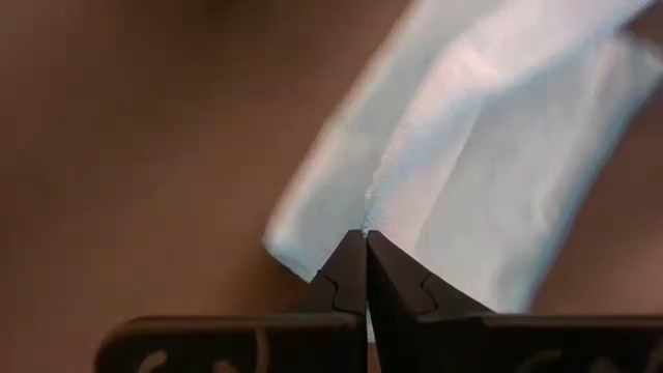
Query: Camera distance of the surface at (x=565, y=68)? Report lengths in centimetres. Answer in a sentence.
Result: The surface at (x=565, y=68) has a depth from the camera of 23.6 centimetres.
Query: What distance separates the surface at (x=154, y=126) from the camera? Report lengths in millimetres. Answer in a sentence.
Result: In camera coordinates, the surface at (x=154, y=126) has a depth of 215 millimetres.
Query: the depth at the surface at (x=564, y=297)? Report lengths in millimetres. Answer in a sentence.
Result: The surface at (x=564, y=297) is at a depth of 235 millimetres.
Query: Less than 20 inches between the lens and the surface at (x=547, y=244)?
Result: Yes
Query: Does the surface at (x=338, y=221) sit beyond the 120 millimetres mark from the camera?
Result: Yes
